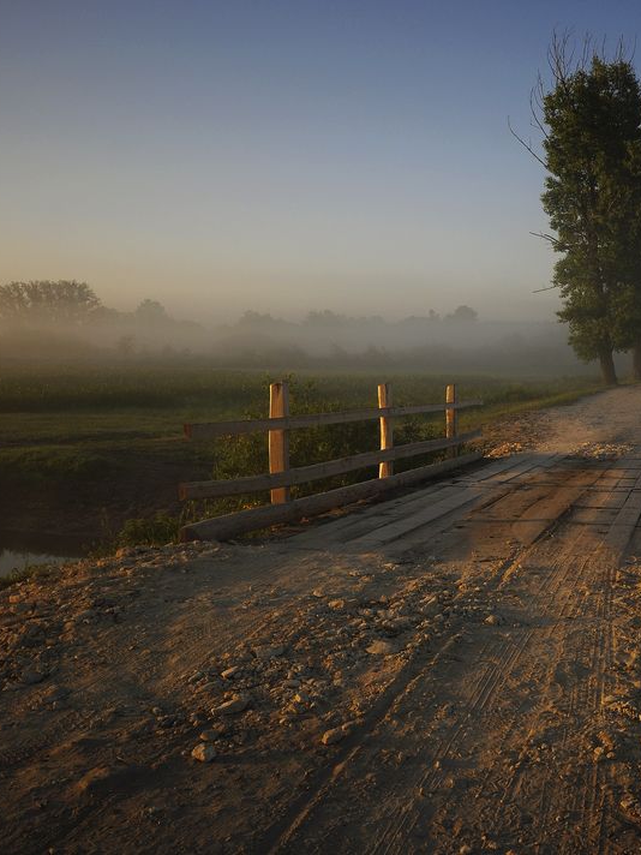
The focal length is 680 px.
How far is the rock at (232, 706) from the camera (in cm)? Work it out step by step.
Edges: (216, 714), (249, 696)
True size ≈ 18.9 cm
Size in pixels = √((249 − 216)² + (714 − 696)²) = 38 px
Distance from the camera = focal length × true size ÷ size in pixels = 680 × 18.9 ÷ 38 = 338.2 cm
